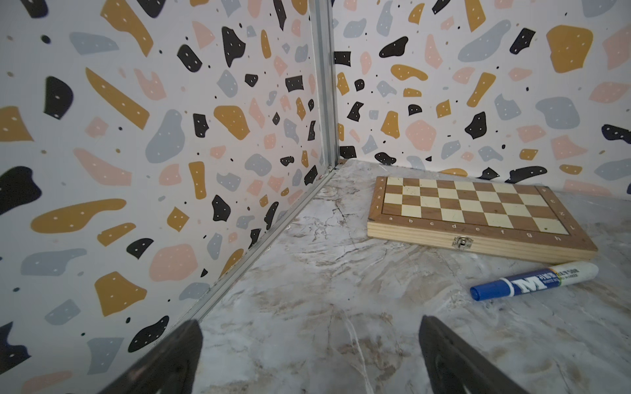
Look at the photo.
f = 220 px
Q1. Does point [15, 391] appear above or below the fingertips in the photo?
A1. below

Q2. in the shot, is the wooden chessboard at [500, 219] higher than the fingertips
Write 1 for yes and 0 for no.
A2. 1

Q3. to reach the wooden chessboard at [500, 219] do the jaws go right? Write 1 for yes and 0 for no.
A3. 1

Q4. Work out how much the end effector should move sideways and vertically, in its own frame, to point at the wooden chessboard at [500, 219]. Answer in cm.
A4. 24.4 centimeters right, 5.5 centimeters down

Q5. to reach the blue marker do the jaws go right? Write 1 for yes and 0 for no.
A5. 1

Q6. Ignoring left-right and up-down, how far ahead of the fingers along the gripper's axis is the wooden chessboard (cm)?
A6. 18.3 centimeters

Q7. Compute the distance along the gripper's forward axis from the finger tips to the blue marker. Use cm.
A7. 11.1 centimeters

